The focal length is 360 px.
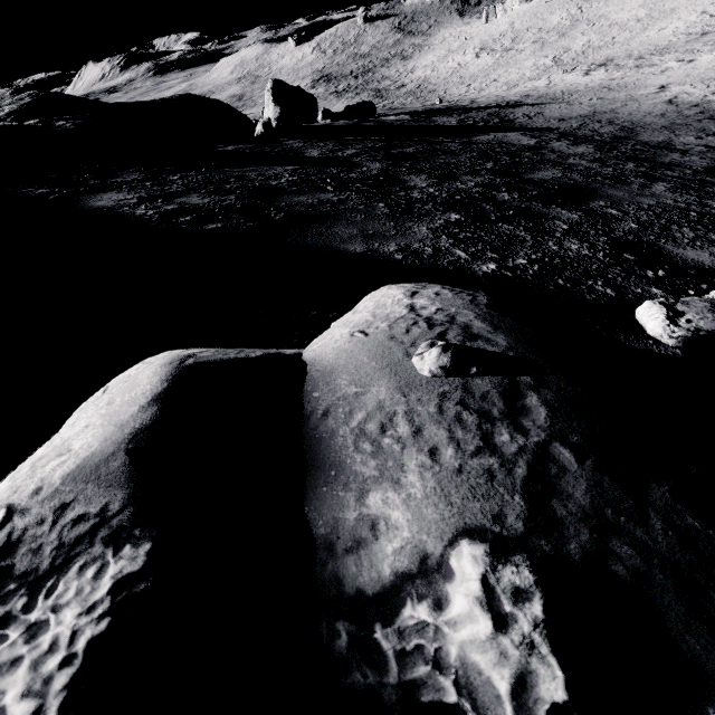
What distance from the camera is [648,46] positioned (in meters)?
32.0

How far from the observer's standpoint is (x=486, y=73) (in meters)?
45.6

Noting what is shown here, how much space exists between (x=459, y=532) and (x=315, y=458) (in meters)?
0.31

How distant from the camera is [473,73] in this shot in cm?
4791

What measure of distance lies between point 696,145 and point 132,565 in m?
13.8

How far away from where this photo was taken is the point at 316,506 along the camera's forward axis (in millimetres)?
657

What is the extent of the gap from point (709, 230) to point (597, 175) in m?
3.22

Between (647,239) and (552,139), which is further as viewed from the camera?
(552,139)

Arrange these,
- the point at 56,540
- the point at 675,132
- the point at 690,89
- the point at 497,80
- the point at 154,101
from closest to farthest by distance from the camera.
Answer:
the point at 56,540 < the point at 675,132 < the point at 154,101 < the point at 690,89 < the point at 497,80

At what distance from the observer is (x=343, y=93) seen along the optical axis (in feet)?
192

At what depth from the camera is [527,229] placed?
3.52 m

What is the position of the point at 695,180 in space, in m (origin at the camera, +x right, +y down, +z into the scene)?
(5.53, -2.90, 5.85)

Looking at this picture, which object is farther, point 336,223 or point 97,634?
point 336,223

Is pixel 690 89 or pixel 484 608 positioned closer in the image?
pixel 484 608

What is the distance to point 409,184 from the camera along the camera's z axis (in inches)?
211

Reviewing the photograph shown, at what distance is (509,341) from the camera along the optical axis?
1.02 meters

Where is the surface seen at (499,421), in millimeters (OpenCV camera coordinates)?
(296, 134, 743)

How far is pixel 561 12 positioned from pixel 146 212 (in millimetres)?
76524

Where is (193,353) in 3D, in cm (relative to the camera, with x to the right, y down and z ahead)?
(-49, -1, 107)

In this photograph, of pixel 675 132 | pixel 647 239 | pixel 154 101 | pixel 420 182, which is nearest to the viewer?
pixel 647 239

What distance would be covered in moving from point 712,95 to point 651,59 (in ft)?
55.2

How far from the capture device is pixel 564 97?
70.5 ft

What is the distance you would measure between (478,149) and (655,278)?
27.7 ft
